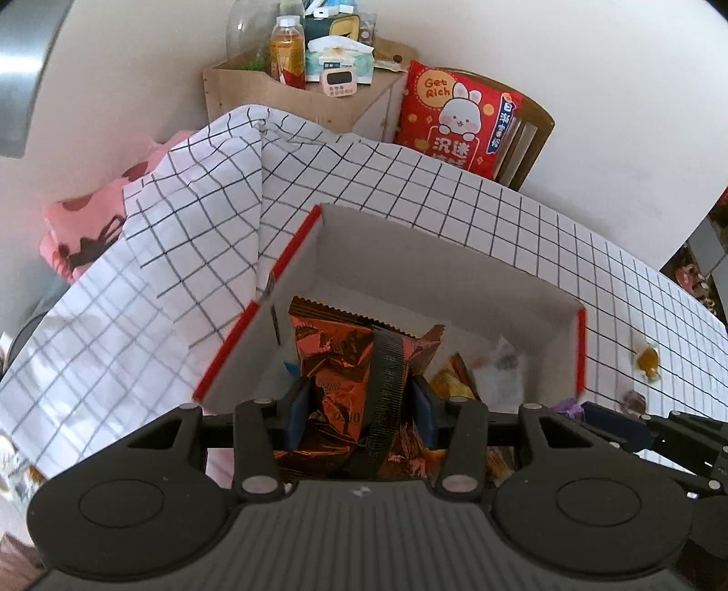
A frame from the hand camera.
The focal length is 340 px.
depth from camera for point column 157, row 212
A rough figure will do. It's roughly 380 millimeters from the lens.
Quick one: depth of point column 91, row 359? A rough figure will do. Roughly 275 millimeters from the viewpoint.
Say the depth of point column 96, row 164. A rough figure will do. The depth is 403 millimeters.
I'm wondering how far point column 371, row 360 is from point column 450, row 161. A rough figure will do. Around 986 millimeters.
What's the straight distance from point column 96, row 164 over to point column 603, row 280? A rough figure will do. It's about 858 millimeters.
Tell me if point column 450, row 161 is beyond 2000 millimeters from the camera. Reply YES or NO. NO.
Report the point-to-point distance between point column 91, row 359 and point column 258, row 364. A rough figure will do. Around 199 millimeters, point to point.
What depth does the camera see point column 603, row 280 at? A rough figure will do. Its depth is about 450 millimeters.
